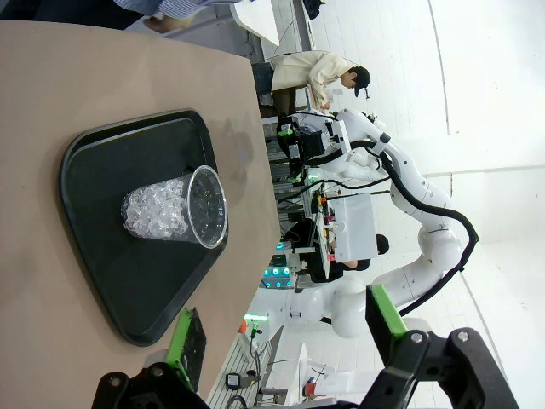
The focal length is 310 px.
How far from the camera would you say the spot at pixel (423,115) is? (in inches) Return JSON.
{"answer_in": 150.4}
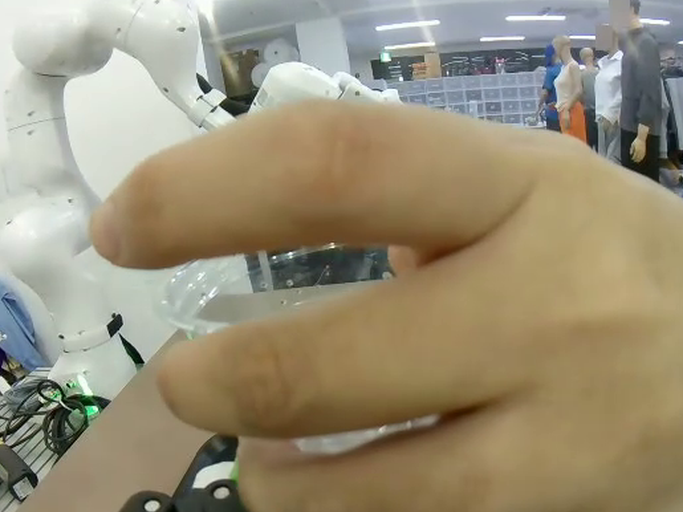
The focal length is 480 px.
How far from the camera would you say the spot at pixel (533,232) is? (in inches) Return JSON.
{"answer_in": 2.8}
